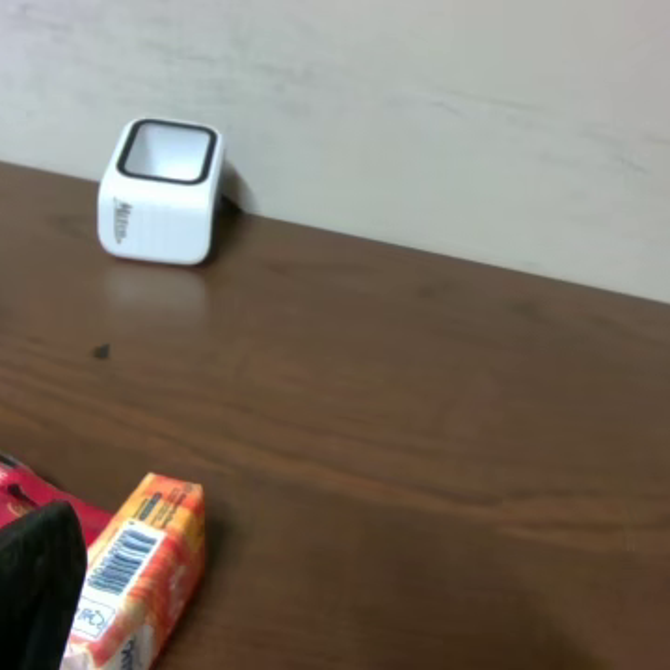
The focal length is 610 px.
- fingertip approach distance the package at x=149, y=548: 90 millimetres
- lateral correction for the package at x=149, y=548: left
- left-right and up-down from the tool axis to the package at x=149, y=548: 82 millimetres to the left, 88 millimetres down
